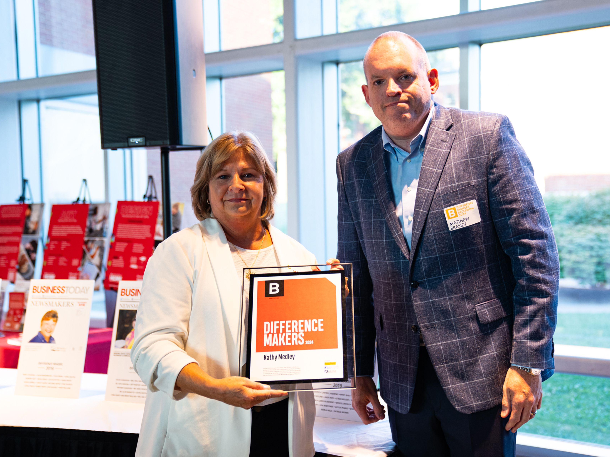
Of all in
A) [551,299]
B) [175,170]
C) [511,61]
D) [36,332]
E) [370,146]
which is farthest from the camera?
[175,170]

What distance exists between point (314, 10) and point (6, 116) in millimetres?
3206

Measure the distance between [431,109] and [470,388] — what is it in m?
0.90

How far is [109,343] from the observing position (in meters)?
3.44

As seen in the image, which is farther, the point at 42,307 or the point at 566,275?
the point at 566,275

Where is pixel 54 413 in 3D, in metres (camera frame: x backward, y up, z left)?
(-2.29, -0.81, 1.09)

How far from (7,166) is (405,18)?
391 centimetres

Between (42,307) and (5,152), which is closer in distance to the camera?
(42,307)

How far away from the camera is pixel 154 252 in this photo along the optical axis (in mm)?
1668

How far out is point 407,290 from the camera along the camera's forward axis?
169 cm

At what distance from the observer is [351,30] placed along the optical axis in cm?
351

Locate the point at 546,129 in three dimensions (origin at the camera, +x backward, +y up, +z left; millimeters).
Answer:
(-3172, 604, -1466)

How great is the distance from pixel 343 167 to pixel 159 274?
76 cm

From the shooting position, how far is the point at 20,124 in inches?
201

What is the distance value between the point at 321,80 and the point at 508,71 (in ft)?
4.17

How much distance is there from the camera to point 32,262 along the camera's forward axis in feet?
13.6

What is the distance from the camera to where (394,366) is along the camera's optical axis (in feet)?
5.68

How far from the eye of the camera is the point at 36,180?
514 centimetres

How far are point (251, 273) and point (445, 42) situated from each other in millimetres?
2284

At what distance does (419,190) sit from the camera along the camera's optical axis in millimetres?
1630

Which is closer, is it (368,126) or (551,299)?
(551,299)

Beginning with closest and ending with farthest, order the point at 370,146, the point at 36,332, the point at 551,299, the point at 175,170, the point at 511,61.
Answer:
the point at 551,299 → the point at 370,146 → the point at 36,332 → the point at 511,61 → the point at 175,170

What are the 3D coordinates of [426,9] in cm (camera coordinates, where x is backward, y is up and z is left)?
(-338, 142, -78)
